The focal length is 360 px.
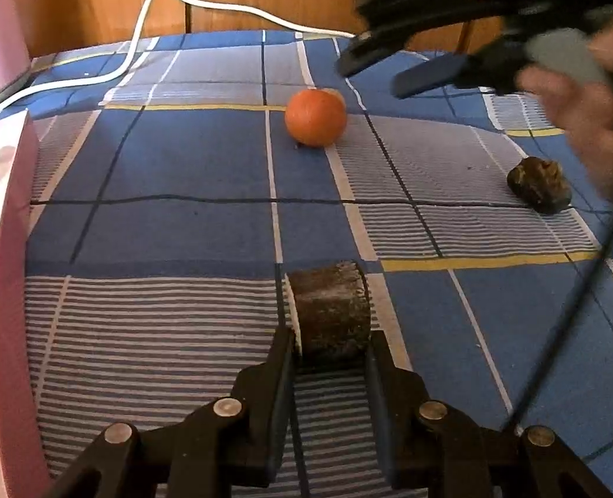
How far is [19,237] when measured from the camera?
130 millimetres

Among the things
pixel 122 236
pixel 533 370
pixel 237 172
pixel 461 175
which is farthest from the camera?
pixel 461 175

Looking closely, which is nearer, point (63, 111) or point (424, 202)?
point (424, 202)

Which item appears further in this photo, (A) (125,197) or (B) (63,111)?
(B) (63,111)

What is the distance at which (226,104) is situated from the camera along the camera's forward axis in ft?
0.826

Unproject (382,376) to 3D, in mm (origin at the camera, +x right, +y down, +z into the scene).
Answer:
(20, 33, 89)

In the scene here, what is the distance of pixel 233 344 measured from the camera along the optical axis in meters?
0.124

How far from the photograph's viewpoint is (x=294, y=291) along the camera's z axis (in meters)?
0.110

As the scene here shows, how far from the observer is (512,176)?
21.4 cm

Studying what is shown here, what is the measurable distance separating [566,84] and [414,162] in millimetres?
136

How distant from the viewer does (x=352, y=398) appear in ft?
0.371

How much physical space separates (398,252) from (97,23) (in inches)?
18.88

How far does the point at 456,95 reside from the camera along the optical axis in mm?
304

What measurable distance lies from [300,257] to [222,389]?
69 mm

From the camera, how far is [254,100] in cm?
26.2

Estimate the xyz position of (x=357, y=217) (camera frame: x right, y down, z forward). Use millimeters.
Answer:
(26, -16, 180)

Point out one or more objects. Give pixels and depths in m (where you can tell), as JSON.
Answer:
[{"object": "white cord", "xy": [139, 29]}, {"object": "orange", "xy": [315, 117], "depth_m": 0.205}, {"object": "dark brown cylinder", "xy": [330, 308], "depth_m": 0.107}, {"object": "pink tray", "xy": [15, 282]}]

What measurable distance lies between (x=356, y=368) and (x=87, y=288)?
11.3cm
